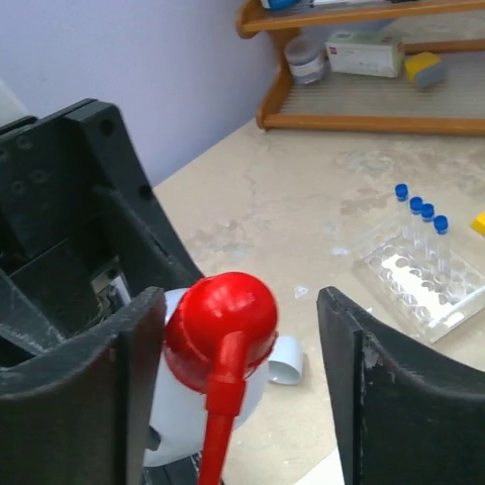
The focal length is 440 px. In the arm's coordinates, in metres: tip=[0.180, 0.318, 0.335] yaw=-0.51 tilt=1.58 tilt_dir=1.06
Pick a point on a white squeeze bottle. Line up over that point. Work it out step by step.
White squeeze bottle: at (224, 335)
Where the gripper would land: (379, 483)
Gap right in the image ≈ 0.003 m
Gap up in the image ≈ -0.025 m (measured parallel to the ground, though from here the point appears above the landing spot)
Image right, in the arm's axes = (cos(yaw), sin(yaw)) = (cos(-0.51), sin(-0.51)) = (0.873, -0.488)
Image up, in the arm's axes = (-sin(yaw), cos(yaw)) = (0.488, 0.873)
Move = gap right × image right + gap up × image up = 0.003 × (0.873, -0.488) + (-0.025) × (0.488, 0.873) = (-0.010, -0.023) m
Goal = tip + move = (0.180, 0.318) + (-0.010, -0.023) = (0.170, 0.295) m
Distance to move = √((-0.010)² + (-0.023)²) = 0.025 m
Lined up to begin with (within 0.02 m)? 0.025 ≥ 0.02, so no
